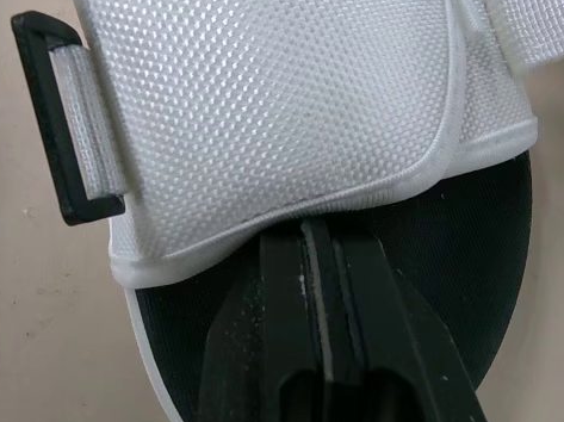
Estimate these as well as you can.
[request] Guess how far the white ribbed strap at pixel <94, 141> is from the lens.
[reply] Roughly 7.2 cm from the viewpoint.
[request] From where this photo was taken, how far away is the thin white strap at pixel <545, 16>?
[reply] 9.5 cm or so.
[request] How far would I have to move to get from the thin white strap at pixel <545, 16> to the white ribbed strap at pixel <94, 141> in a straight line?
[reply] Best guess: 9.1 cm.
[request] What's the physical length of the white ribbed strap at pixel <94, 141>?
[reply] It measures roughly 2.5 cm.
